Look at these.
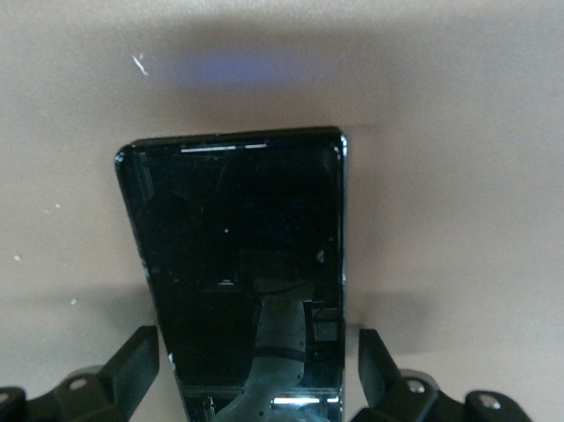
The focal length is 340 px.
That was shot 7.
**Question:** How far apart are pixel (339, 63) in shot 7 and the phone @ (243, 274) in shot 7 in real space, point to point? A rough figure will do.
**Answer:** Best guess: 75 millimetres.

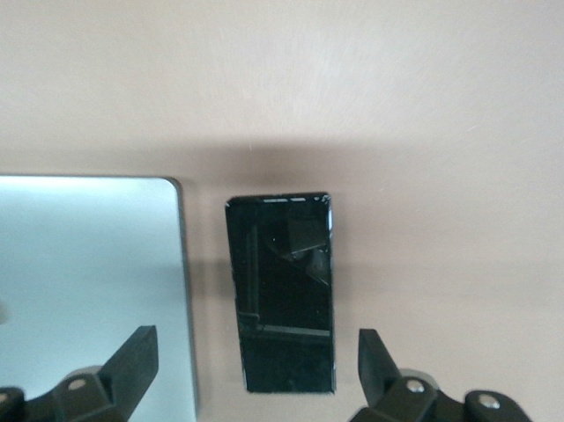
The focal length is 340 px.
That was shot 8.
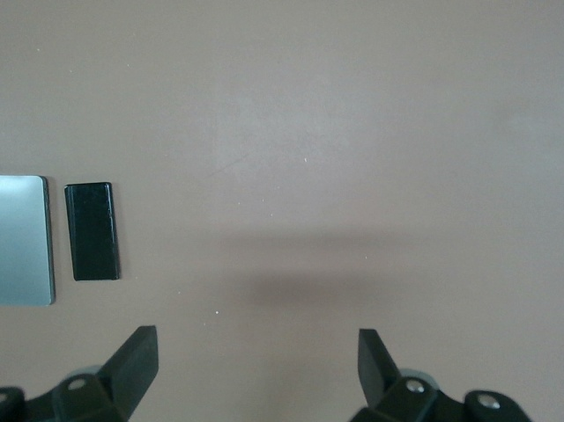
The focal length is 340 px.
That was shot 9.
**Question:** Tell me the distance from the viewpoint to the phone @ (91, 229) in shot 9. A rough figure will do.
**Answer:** 540 millimetres from the camera.

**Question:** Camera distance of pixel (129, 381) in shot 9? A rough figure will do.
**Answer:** Approximately 122 millimetres.

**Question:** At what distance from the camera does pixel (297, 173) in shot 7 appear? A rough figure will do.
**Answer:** About 104 millimetres from the camera.

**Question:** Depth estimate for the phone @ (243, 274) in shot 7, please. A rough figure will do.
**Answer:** It's roughly 118 millimetres from the lens.

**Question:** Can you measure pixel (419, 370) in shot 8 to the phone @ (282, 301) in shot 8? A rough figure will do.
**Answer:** Somewhere around 125 millimetres.

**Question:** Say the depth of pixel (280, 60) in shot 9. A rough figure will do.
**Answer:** 513 millimetres or so.

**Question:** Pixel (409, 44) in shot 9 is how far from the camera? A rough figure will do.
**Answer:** About 506 millimetres.

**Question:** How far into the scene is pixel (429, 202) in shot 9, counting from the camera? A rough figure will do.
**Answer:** About 529 millimetres from the camera.

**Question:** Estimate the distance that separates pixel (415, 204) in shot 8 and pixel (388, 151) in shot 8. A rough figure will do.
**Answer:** Roughly 41 millimetres.

